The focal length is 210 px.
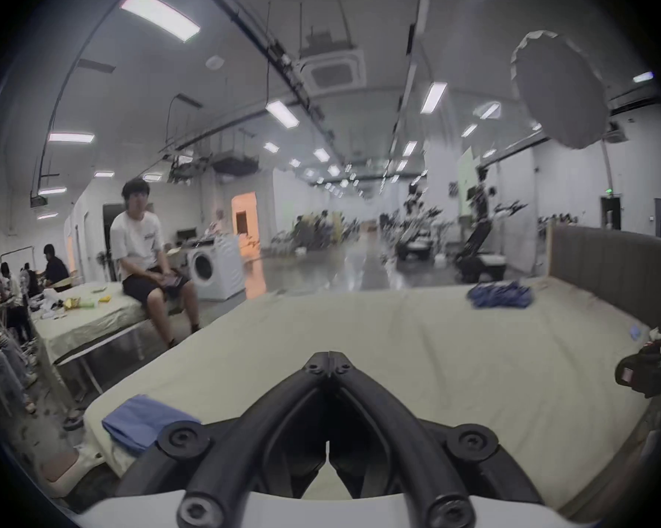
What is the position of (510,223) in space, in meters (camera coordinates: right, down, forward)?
(2.946, -0.657, 2.575)

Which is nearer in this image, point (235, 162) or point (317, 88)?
point (317, 88)

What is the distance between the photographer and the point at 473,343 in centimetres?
52.5

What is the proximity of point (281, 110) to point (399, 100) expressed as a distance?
15.485ft

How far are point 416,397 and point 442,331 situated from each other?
1.081 ft

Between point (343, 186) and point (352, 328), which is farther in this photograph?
point (343, 186)

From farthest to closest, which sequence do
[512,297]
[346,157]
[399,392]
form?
[346,157] → [512,297] → [399,392]

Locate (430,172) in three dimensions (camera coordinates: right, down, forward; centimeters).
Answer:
(304.5, -278.7, 558.0)

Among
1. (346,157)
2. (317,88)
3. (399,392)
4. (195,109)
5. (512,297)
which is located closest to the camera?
(399,392)

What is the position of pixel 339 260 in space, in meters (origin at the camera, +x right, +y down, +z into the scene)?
(0.212, -0.075, 5.008)

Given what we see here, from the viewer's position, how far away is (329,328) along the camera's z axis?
0.76 meters

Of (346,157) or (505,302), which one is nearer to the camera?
(505,302)

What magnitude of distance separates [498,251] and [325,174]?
6.67 metres

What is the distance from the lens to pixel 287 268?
15.325 feet

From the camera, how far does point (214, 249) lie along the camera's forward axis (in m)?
2.43

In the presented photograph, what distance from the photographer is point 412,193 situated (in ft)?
13.18

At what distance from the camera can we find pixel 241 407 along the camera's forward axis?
37.7 cm

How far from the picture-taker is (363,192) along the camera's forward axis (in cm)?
784.6

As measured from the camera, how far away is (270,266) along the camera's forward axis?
5.18m

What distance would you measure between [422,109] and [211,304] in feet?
19.08

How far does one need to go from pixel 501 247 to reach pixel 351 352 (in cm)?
386.7

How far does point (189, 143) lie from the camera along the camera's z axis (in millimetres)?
4504

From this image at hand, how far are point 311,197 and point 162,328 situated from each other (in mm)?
7629
